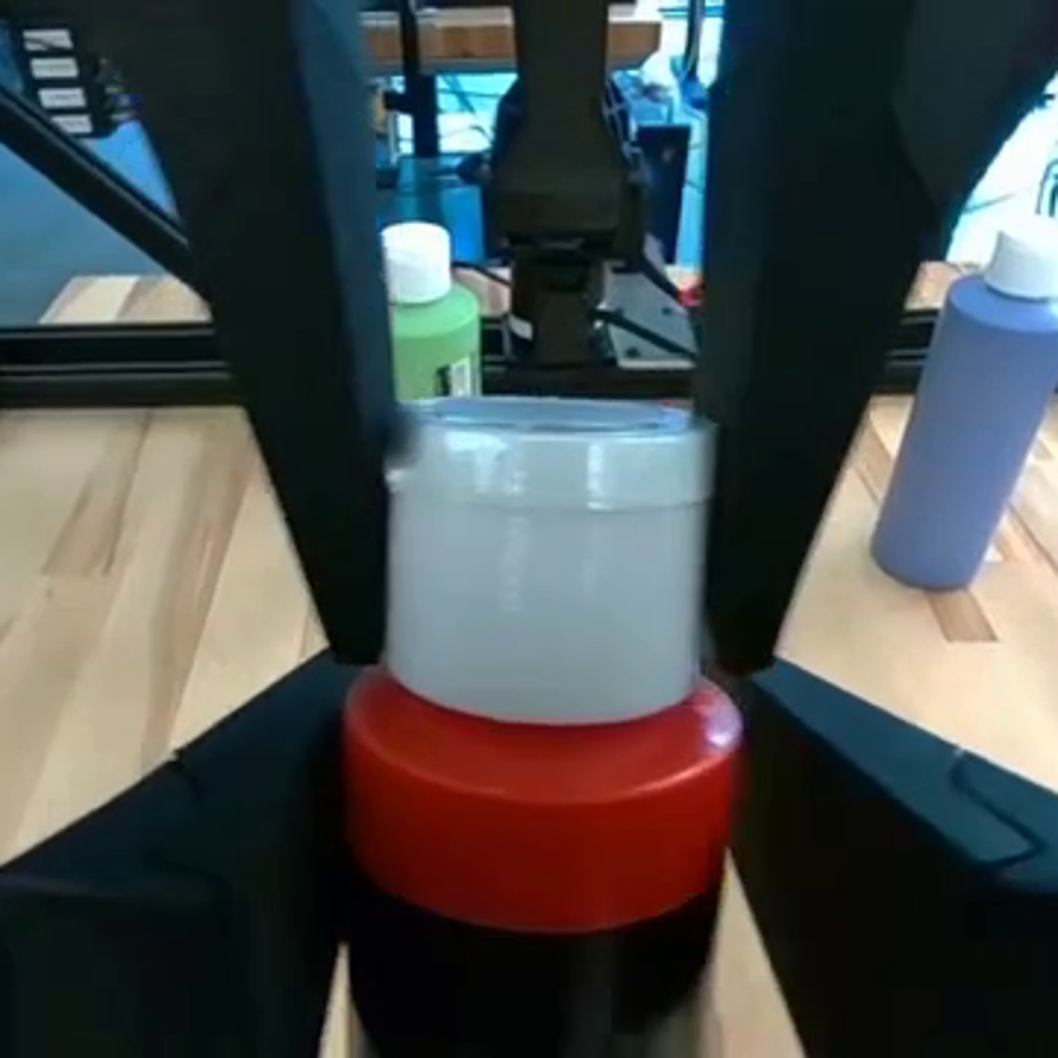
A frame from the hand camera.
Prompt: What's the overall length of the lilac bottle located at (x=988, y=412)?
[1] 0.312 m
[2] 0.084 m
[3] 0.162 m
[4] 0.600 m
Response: 3

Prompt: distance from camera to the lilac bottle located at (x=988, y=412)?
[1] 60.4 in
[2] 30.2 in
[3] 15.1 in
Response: 3

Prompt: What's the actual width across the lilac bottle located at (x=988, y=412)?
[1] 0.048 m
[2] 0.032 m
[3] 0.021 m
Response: 1

